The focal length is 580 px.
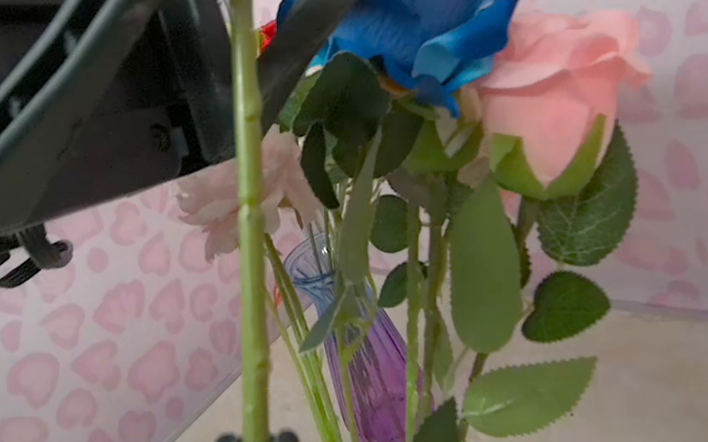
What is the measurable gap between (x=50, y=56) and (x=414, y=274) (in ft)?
0.748

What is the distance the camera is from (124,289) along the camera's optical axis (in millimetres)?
861

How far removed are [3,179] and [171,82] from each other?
7.2 cm

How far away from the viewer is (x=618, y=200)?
0.237 meters

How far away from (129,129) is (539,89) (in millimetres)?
130

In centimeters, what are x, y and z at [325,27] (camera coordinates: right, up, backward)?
(-0.7, 4.2, -13.0)

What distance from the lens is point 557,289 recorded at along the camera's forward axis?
0.233m

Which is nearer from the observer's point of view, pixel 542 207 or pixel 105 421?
pixel 542 207

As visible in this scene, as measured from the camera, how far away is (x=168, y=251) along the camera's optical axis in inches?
35.88

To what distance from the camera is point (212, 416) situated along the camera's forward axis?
0.854m

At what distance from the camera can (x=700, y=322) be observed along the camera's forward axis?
711 mm

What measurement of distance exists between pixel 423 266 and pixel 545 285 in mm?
70

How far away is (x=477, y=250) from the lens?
23.6cm

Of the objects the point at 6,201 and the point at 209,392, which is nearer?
the point at 6,201

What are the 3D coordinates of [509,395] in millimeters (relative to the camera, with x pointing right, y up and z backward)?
(58, -62, -251)

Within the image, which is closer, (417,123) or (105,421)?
(417,123)

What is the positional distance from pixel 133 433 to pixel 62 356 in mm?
165

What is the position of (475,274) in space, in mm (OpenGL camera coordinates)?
(44, -18, -239)

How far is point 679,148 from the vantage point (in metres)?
0.662

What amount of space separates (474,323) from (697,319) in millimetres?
575

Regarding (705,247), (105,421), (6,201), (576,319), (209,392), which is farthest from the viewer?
(209,392)

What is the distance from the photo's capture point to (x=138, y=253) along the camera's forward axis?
2.870ft

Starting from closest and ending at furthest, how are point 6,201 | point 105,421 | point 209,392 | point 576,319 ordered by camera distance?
1. point 6,201
2. point 576,319
3. point 105,421
4. point 209,392
